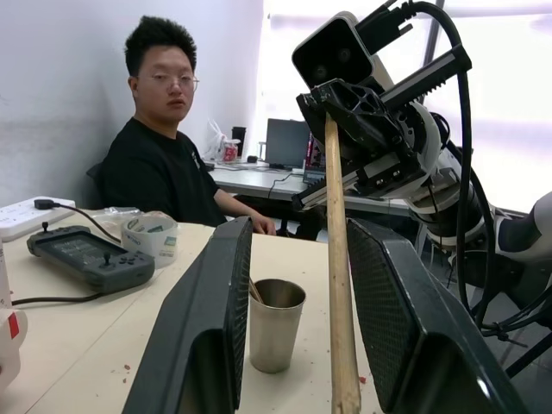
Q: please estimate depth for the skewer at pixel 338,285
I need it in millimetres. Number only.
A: 85
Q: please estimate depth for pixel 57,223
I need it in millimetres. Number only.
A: 689
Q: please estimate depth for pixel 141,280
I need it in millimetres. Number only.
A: 498
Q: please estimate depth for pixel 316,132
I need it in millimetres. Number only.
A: 158
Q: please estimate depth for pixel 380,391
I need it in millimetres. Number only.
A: 75
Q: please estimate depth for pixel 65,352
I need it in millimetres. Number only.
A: 355
